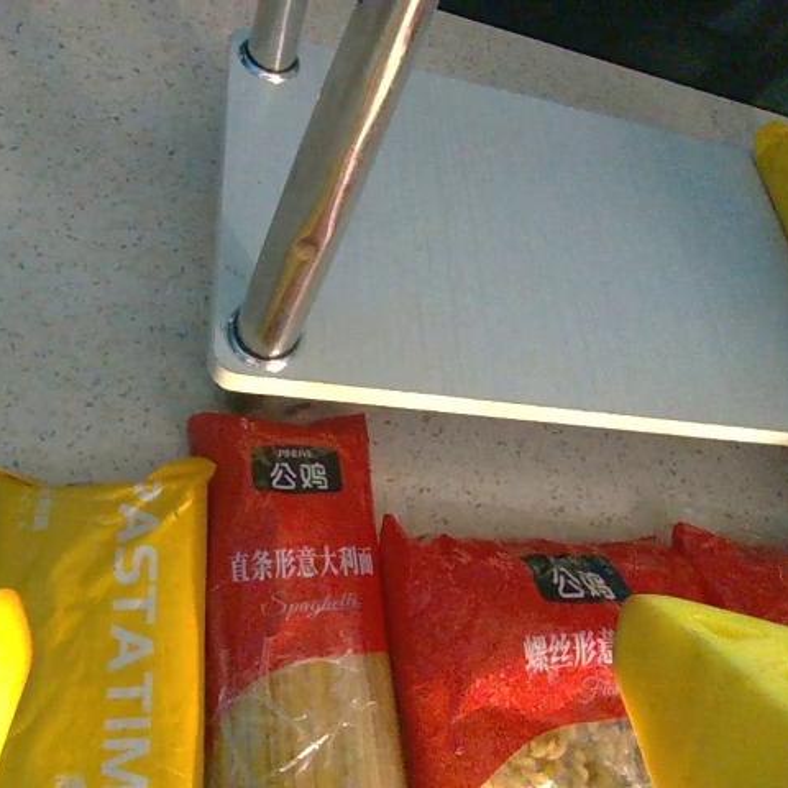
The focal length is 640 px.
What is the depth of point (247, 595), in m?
0.24
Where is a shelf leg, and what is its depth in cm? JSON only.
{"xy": [327, 183], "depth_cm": 18.5}
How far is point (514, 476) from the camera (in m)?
0.34
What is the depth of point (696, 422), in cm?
29.9
